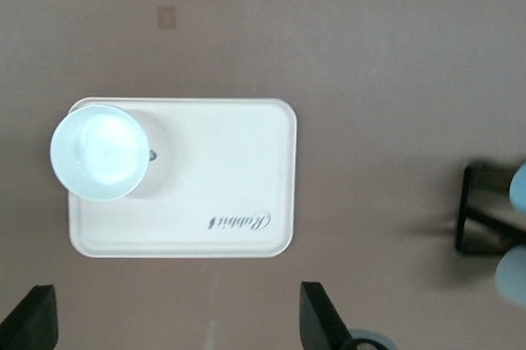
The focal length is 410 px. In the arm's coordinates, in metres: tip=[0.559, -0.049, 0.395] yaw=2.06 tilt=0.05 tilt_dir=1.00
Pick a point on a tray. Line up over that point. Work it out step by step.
Tray: at (214, 185)
Going straight down, the gripper lands at: (191, 142)
Gap right in the image ≈ 0.030 m
Gap up in the image ≈ -0.060 m
Image right, in the arm's axes = (cos(yaw), sin(yaw)) = (cos(2.06), sin(2.06)) = (-0.470, 0.883)
Image up, in the arm's axes = (-sin(yaw), cos(yaw)) = (-0.883, -0.470)
Move = gap right × image right + gap up × image up = 0.030 × (-0.470, 0.883) + (-0.060) × (-0.883, -0.470) = (0.039, 0.055) m
Target = tip + move = (0.559, -0.049) + (0.039, 0.055) = (0.598, 0.006) m
Distance to move = √(0.039² + 0.055²) = 0.067 m
Lined up before moving (within 0.02 m)? 0.067 ≥ 0.02, so no
